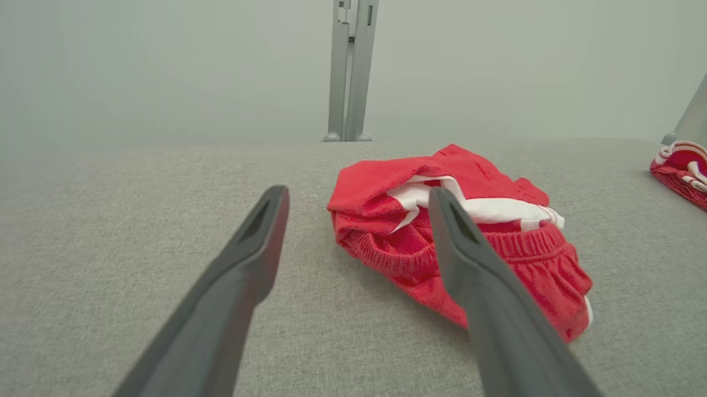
(1) Looking at this photo, what's the depth of the spot at pixel (x=296, y=254)? Roughly is fine.
Solution: 26 centimetres.
(2) Along the viewing direction, how far away is the spot at pixel (x=139, y=138)? Roughly is fine.
Solution: 67 centimetres.
(3) I need to know which of the spot at pixel (x=646, y=181) and the spot at pixel (x=400, y=338) is farther from the camera.
Solution: The spot at pixel (x=646, y=181).
(4) If I'm looking through this camera, how far away is the spot at pixel (x=423, y=280)? Roughly is fine.
Solution: 22 centimetres.
(5) depth from camera for the spot at pixel (x=144, y=275)
Roughly is fine.
Solution: 24 centimetres.
(6) Estimate how far from the lens the spot at pixel (x=237, y=328) is. Roughly is fine.
Solution: 7 centimetres.
(7) Kindly provide the distance between the spot at pixel (x=296, y=254) and the spot at pixel (x=139, y=138). Roughly is fine.
Solution: 58 centimetres.
